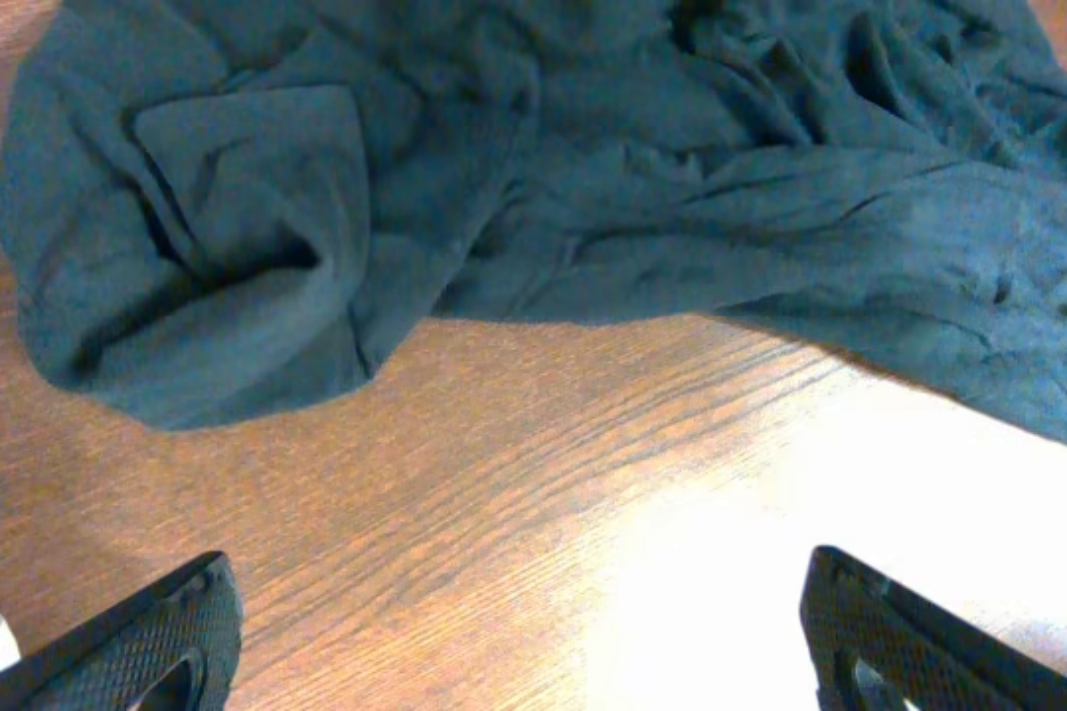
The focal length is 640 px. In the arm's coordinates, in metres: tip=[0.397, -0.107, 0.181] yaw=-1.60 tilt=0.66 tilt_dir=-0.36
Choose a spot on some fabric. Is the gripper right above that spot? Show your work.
Fabric: at (307, 174)
Spot straight below the gripper: (413, 503)
Gap right in the picture ≈ -0.050 m
Gap up in the picture ≈ 0.129 m
Picture right, in the arm's axes = (cos(yaw), sin(yaw)) = (cos(-1.60), sin(-1.60)) = (-0.029, -1.000)
Picture up, in the arm's axes = (-sin(yaw), cos(yaw)) = (1.000, -0.029)
Move = gap right × picture right + gap up × picture up = -0.050 × (-0.029, -1.000) + 0.129 × (1.000, -0.029) = (0.130, 0.046) m
Goal = tip + move = (0.397, -0.107) + (0.130, 0.046) = (0.527, -0.061) m
Length of the move = √(0.130² + 0.046²) = 0.138 m
Lined up (within 0.02 m)? 0.138 ≥ 0.02, so no
